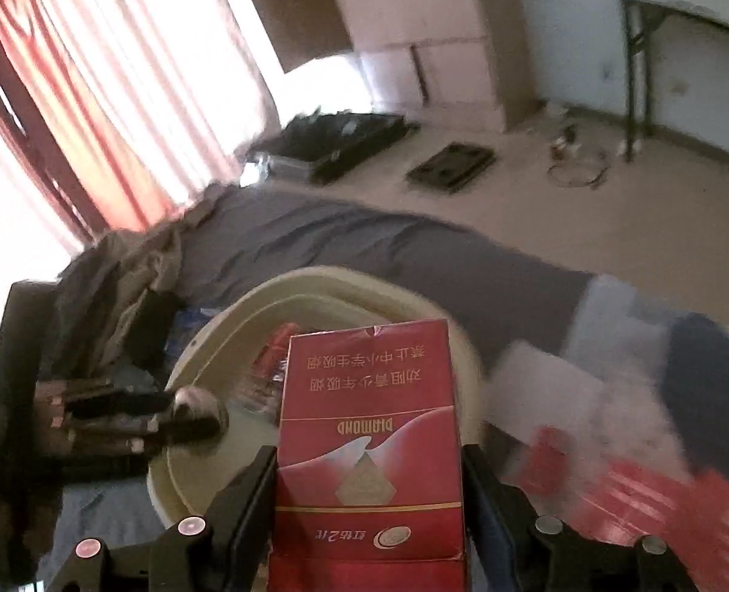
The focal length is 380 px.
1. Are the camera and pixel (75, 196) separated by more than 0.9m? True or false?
True.
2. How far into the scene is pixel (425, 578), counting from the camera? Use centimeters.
Approximately 7.6cm.
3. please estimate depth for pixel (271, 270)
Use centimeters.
Approximately 49.1cm.
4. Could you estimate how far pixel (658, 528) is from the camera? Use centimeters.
Approximately 13.9cm.
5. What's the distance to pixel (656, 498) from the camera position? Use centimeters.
Approximately 15.3cm.
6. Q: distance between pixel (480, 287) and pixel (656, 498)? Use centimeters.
Approximately 24.9cm.
